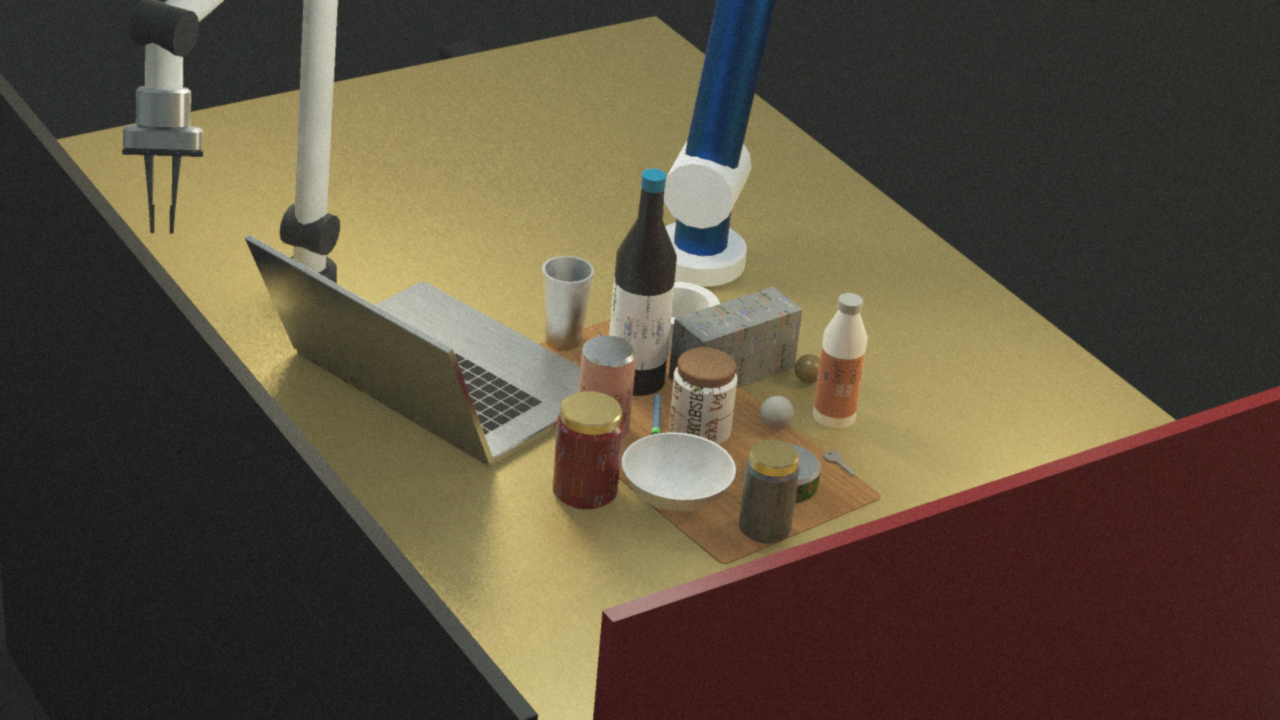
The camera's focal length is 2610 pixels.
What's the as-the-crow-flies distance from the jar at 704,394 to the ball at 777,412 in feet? I get 0.4 feet.
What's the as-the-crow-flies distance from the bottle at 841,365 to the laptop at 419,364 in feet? I get 1.8 feet.
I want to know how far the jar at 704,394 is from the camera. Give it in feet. About 10.4 feet from the camera.
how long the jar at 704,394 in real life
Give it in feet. Maybe 0.4 feet.
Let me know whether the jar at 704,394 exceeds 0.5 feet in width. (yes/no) No
